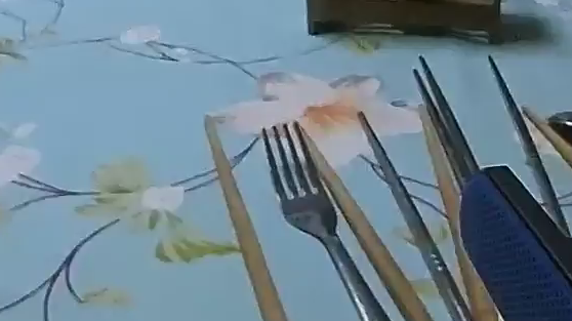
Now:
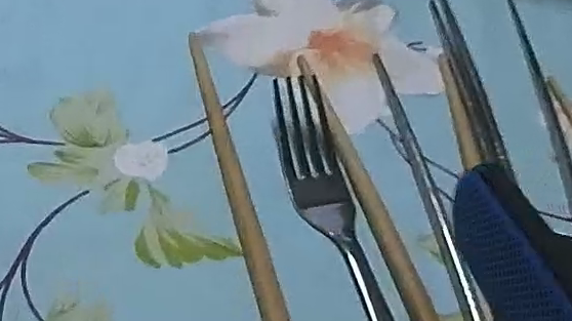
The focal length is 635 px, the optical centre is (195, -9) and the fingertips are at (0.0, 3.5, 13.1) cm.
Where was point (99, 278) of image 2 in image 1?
[126, 272]
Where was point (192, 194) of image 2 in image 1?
[202, 216]
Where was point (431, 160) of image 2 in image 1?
[406, 177]
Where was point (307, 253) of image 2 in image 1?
[294, 247]
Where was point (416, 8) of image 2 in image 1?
[400, 76]
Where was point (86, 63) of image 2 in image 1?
[119, 141]
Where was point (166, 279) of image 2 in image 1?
[179, 270]
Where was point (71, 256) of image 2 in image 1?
[104, 261]
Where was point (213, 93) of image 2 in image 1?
[222, 152]
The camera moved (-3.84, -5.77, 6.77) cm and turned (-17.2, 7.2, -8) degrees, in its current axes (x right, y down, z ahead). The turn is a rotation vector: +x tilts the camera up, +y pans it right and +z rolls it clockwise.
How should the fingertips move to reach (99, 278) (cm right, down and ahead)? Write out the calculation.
In image 1: (126, 272)
Lens distortion: large, but it mostly cancels out here
Corrected for the turn = (126, 272) rotated by (17.2, -7.2, 8) degrees = (28, 53)
Shift in y = 53 − 278 = -225 px
Pixels from centre = 53 − (-9) = 62 px
Depth = (focal length × move down − pixels from centre × move ahead) / shift = (635 × (-5.77) − 62 × 6.77) / (-225) = (-3663.95 − 419.74) / (-225) = -4083.69 / (-225) = 18.1 cm
Right of the camera ≈ -3.0 cm
Down from the camera ≈ 8.9 cm
From the fingertips = (right, down, depth) − fingertips = (-3.0, 8.9, 18.1) − (0.0, 3.5, 13.1) = (-3.0, 5.4, 5.0) cm
Between the fingers? no
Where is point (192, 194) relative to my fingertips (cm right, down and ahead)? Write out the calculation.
In image 1: (202, 216)
Lens distortion: small
Corrected for the turn = (202, 216) rotated by (17.2, -7.2, 8) degrees = (106, 11)
Shift in y = 11 − 194 = -183 px
Pixels from centre = 11 − (-9) = 20 px
Depth = (focal length × move down − pixels from centre × move ahead) / shift = (635 × (-5.77) − 20 × 6.77) / (-183) = (-3663.95 − 135.4) / (-183) = -3799.35 / (-183) = 20.8 cm
Right of the camera ≈ -0.1 cm
Down from the camera ≈ 6.9 cm
From the fingertips = (right, down, depth) − fingertips = (-0.1, 6.9, 20.8) − (0.0, 3.5, 13.1) = (-0.1, 3.4, 7.7) cm
Between the fingers? no
